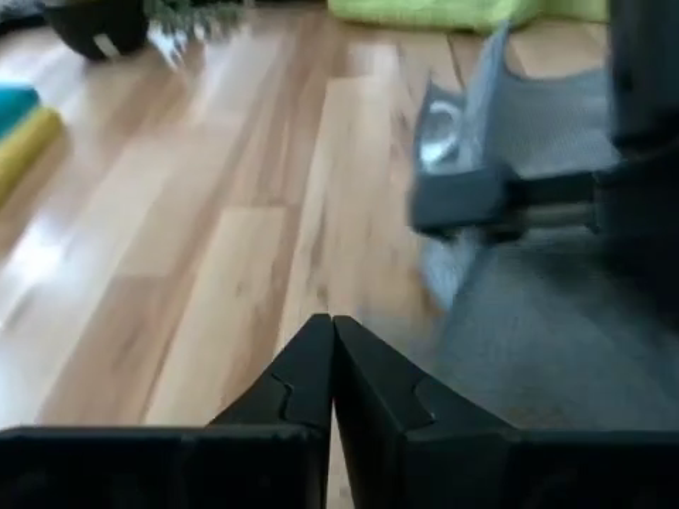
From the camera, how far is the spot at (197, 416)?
Depth: 6.4 in.
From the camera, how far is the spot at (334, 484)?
Depth: 5.7 in.
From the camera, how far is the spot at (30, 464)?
Depth: 1.3 in.
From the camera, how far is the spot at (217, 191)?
Depth: 10.2 in.
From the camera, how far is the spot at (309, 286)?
Depth: 8.0 in.
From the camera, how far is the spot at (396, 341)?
Depth: 7.0 in.
